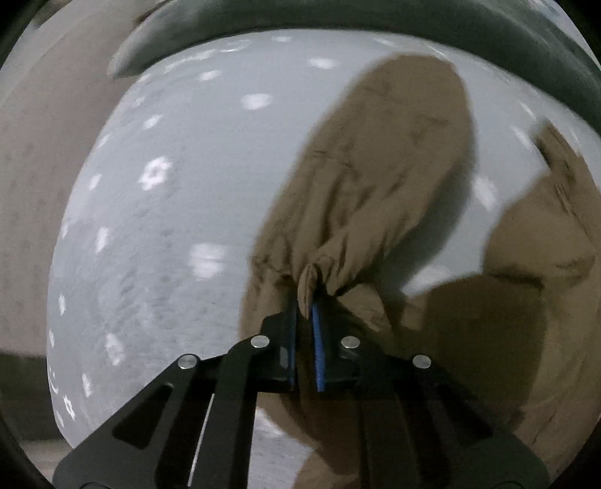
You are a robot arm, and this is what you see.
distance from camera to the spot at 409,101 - 0.189 m
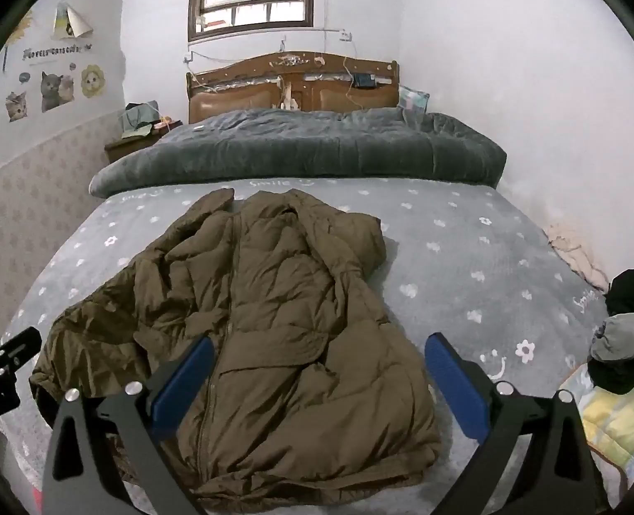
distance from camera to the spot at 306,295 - 0.372 m
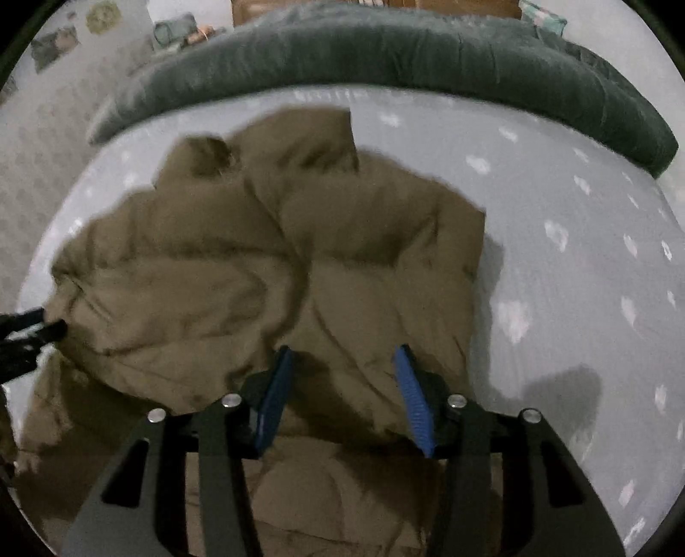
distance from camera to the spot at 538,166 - 0.286 m
